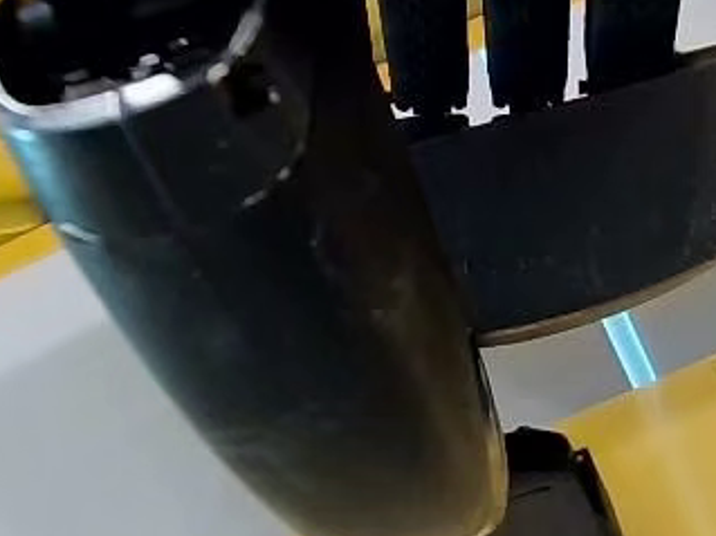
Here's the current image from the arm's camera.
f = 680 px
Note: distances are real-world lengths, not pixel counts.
(1) Tell me how far it is between point (207, 176) and point (434, 451). Round it.
Solution: 4 cm
(2) Tell me how far it is between point (319, 259) and point (483, 418). Round it.
Solution: 3 cm
(3) Tell me how far it is between point (182, 306) and point (295, 483). Round it.
Solution: 2 cm
